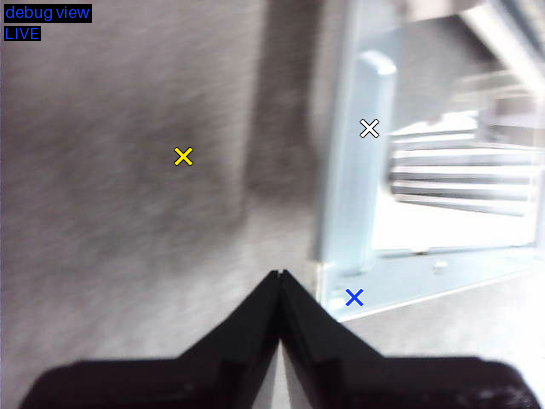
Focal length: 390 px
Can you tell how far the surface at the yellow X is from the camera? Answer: The depth is 5.4 in.
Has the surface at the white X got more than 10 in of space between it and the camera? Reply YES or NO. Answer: NO
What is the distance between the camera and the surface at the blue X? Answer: Close to 5.1 in.
